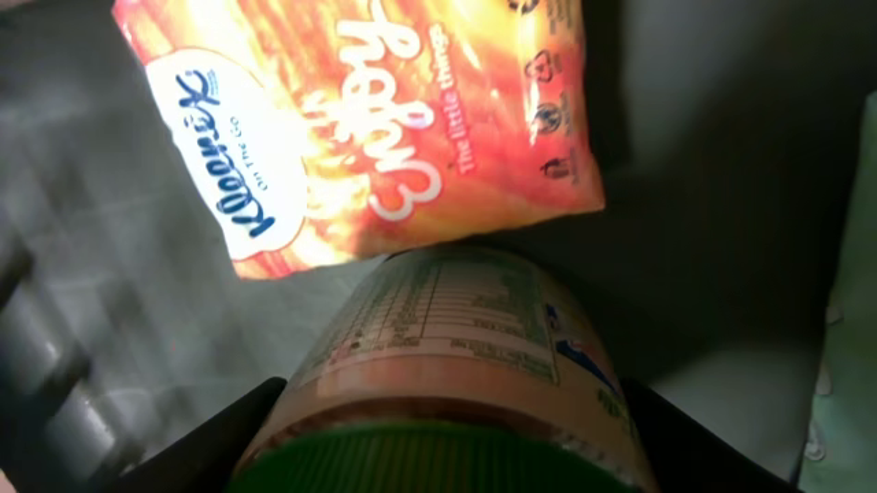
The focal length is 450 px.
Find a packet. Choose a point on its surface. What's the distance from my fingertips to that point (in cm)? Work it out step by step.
Where the fingertips would meet: at (437, 404), depth ≈ 9.5 cm
Packet: at (376, 121), depth ≈ 7.4 cm
Forward = object depth - fingertip depth = 7.4 - 9.5 = -2.1 cm
Right of the fingertips ≈ -1.0 cm
Down from the fingertips ≈ -5.5 cm
Total distance = √(forward² + right² + down²) = √((-2.1)² + (-1.0)² + (-5.5)²) = 6.0 cm
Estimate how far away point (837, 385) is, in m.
0.096
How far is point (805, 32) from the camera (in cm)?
8.1
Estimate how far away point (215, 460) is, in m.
0.065
